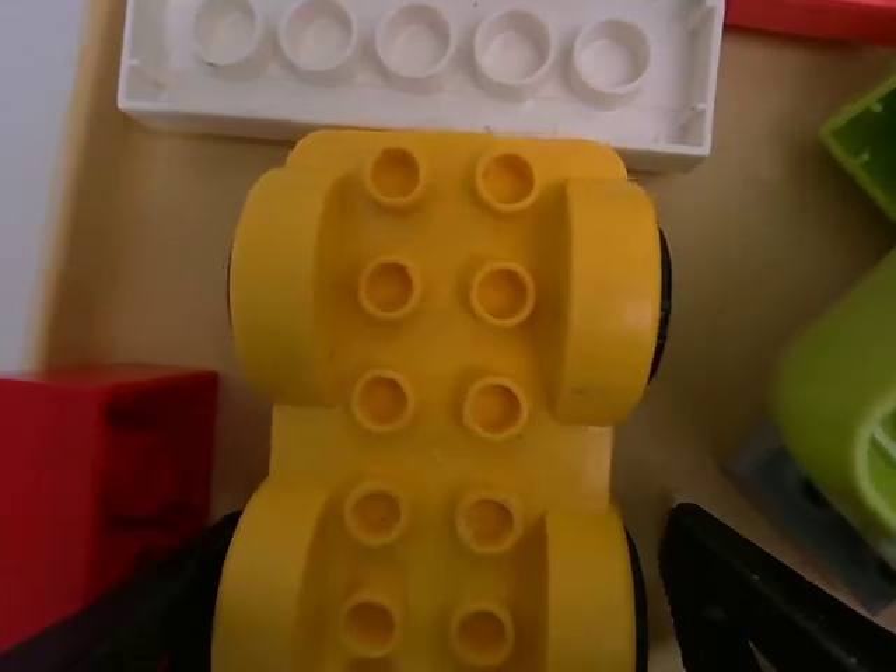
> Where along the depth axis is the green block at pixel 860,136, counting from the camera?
about 0.088 m
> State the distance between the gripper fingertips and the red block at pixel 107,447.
about 0.056 m
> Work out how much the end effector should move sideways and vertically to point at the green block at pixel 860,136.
right 0.065 m and up 0.064 m
